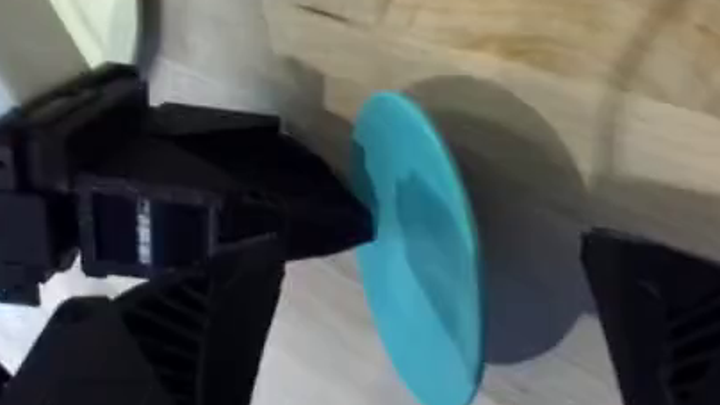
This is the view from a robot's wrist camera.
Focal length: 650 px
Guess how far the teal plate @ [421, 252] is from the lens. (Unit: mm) Looks like 228 millimeters.
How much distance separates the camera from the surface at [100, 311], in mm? Depth: 147 millimeters.
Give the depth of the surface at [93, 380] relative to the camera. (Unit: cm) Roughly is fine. Maybe 13 centimeters.
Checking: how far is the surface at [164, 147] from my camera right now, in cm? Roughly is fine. It's 25 centimeters away.
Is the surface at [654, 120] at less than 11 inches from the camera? Yep.
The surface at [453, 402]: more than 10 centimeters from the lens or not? Yep.
